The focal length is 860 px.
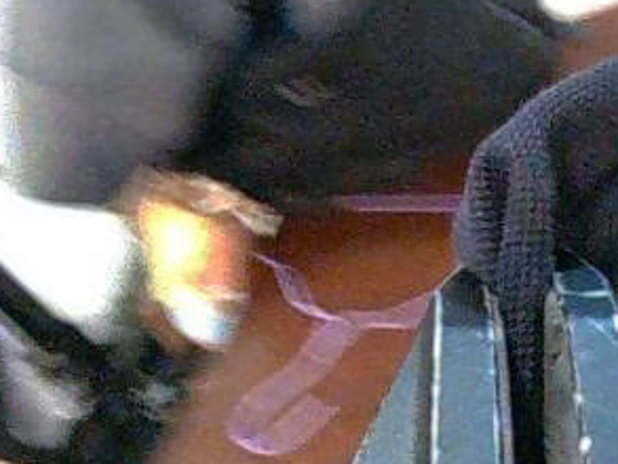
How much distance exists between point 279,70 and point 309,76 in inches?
0.74

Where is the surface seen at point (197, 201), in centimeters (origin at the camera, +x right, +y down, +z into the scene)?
(-7.6, -2.2, 62.5)

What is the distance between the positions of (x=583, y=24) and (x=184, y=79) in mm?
325

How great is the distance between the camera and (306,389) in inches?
18.84

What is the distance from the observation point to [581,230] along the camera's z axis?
0.341 ft

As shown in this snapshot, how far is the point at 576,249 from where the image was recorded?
0.104 metres

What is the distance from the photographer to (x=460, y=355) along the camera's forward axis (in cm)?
8.1

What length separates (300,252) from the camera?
597mm

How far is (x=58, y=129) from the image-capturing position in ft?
1.667

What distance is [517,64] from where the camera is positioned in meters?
0.567

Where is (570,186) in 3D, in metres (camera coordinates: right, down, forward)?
(0.032, -0.006, 0.102)

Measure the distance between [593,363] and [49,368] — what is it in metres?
0.942

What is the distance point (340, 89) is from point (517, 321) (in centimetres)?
47.6

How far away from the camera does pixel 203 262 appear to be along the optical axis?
0.631 m

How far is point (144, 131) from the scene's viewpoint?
0.515m

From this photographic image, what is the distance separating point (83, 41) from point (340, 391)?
9.23 inches

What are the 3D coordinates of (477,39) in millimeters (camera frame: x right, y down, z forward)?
(110, -126, 545)

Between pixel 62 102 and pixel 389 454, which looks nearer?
pixel 389 454
